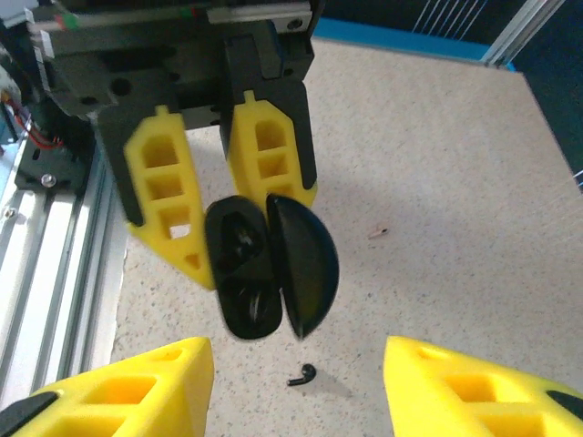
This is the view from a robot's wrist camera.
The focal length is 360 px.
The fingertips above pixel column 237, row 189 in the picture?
Nope.
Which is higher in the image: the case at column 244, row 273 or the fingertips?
The case at column 244, row 273.
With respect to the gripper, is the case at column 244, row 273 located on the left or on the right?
left
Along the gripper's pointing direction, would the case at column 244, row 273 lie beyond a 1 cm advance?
Yep.
